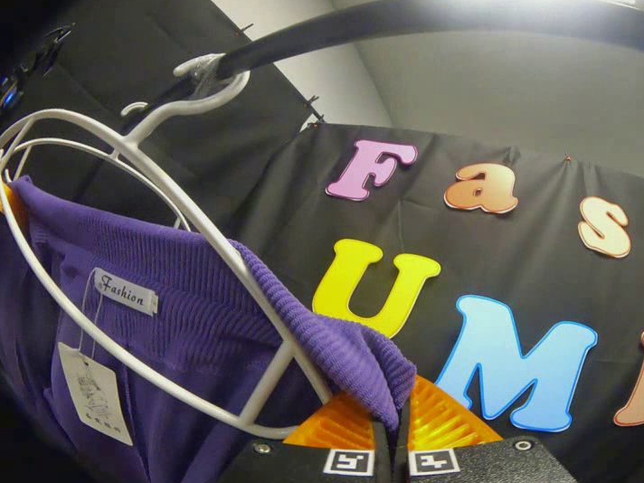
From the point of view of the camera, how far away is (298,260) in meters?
0.93

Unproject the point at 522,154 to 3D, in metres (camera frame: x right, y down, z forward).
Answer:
(0.712, -0.373, 0.832)

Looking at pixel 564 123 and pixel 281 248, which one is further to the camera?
pixel 564 123

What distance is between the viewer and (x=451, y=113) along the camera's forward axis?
219.0 cm

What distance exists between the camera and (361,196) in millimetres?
997

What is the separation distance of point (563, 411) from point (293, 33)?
76.4cm

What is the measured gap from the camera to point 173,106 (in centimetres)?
13.7

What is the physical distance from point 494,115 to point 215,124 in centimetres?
216.8

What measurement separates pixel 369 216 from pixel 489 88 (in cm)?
182.0

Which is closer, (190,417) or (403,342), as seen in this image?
(190,417)

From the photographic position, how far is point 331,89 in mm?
1778

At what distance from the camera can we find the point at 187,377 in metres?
0.15

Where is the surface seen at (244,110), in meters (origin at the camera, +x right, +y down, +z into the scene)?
(-0.372, -0.635, 1.135)

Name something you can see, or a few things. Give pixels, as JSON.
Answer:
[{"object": "paper tag", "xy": [96, 395]}]

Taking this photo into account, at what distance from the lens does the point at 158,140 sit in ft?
2.91

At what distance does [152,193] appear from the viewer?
2.987ft

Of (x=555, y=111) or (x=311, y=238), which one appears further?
(x=555, y=111)

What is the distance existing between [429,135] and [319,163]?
18.54 inches
